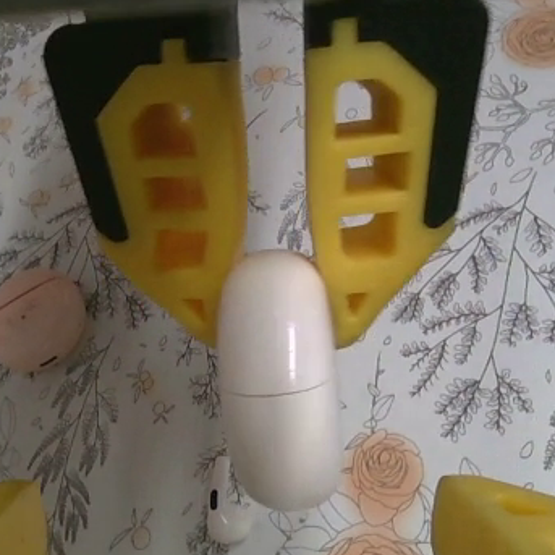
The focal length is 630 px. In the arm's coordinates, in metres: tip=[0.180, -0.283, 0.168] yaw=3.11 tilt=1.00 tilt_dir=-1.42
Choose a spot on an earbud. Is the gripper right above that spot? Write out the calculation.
Earbud: at (230, 521)
Spot straight below the gripper: (266, 522)
Offset right in the image ≈ -0.046 m
Offset up in the image ≈ 0.021 m
Image right, in the arm's axes = (cos(yaw), sin(yaw)) = (cos(3.11), sin(3.11)) = (-1.000, 0.032)
Image up, in the arm's axes = (-sin(yaw), cos(yaw)) = (-0.032, -1.000)
Move = offset right × image right + offset up × image up = -0.046 × (-1.000, 0.032) + 0.021 × (-0.032, -1.000) = (0.045, -0.022) m
Target = tip + move = (0.180, -0.283) + (0.045, -0.022) = (0.225, -0.305) m
Length of the move = √(0.045² + (-0.022)²) = 0.050 m
Lined up (within 0.02 m)? 0.050 ≥ 0.02, so no
